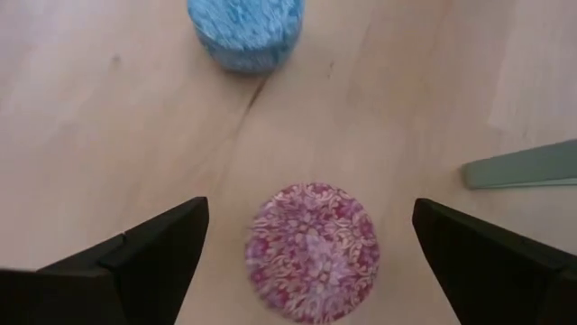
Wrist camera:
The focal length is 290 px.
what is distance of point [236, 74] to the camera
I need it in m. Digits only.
0.185
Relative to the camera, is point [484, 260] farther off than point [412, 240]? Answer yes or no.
No
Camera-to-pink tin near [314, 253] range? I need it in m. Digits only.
0.130
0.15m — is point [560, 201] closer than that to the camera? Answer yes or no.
No
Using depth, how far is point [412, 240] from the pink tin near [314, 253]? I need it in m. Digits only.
0.077
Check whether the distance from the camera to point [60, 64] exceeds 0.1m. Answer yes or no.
Yes
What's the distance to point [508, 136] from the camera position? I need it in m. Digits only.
0.190
